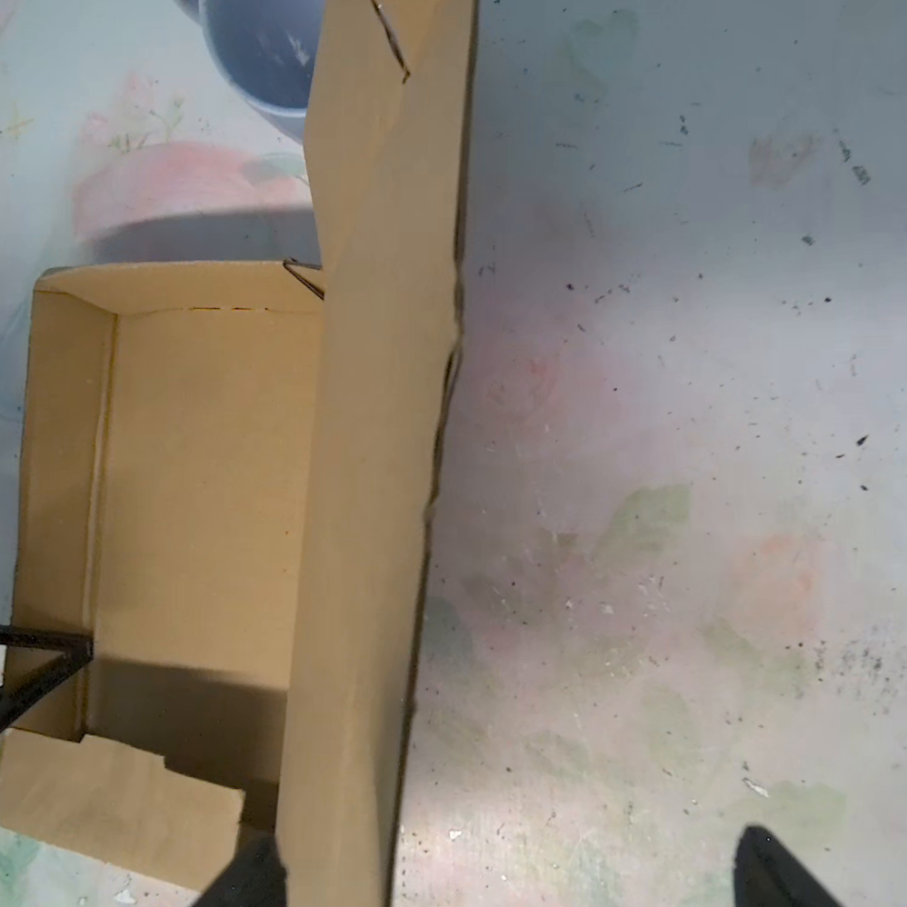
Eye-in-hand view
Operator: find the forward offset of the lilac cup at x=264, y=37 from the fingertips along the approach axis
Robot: about 0.295 m
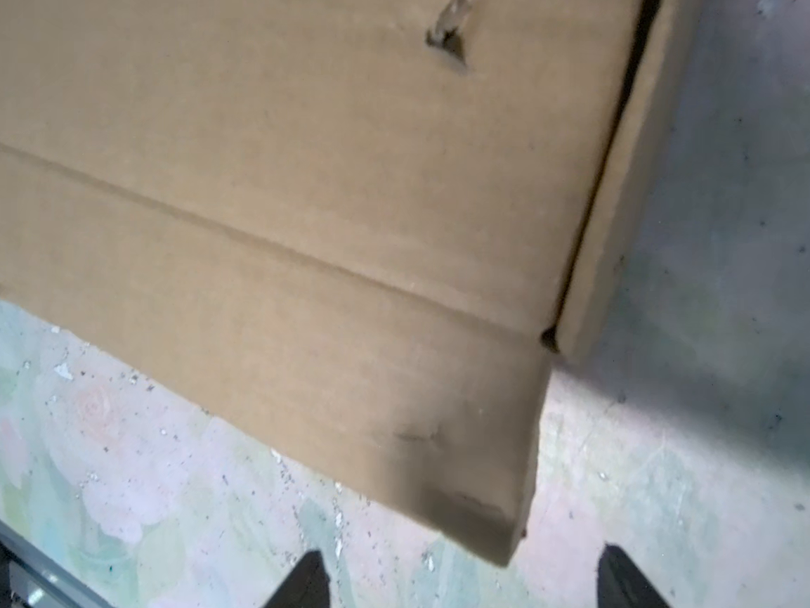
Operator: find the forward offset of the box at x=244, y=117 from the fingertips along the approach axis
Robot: about 0.043 m
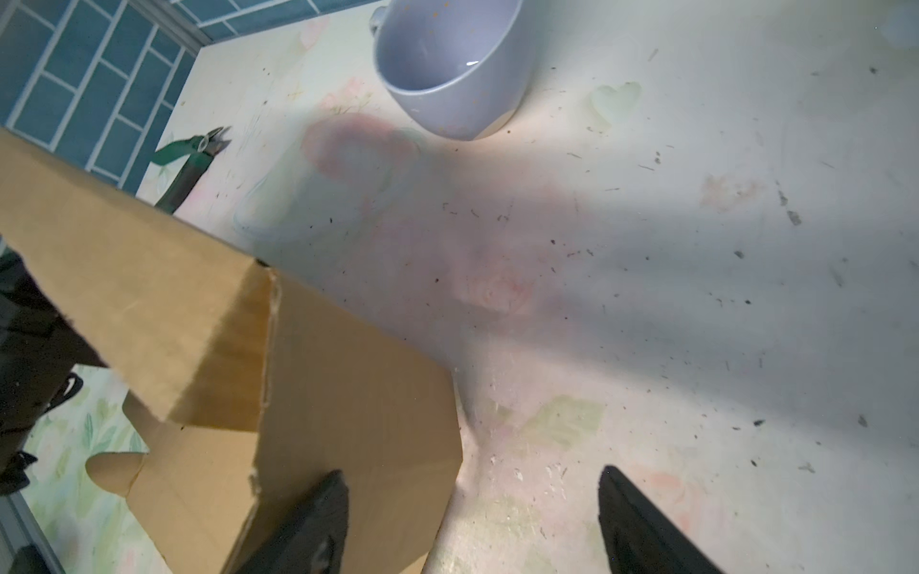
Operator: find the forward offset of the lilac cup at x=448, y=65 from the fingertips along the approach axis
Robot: about 0.282 m
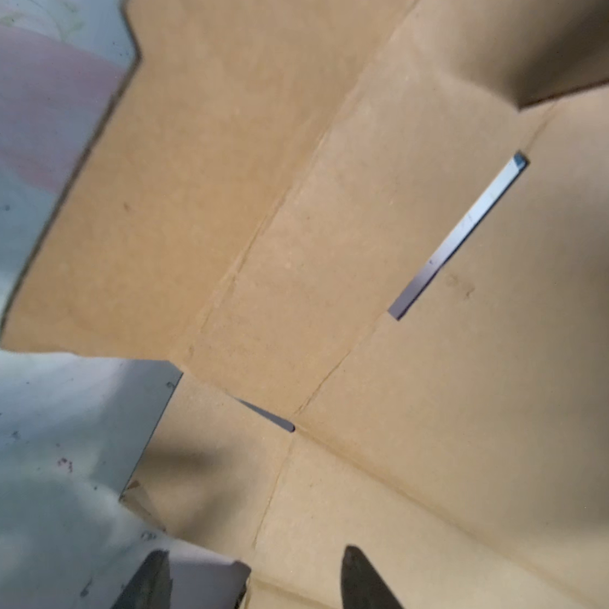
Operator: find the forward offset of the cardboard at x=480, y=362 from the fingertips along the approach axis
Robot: about 0.052 m
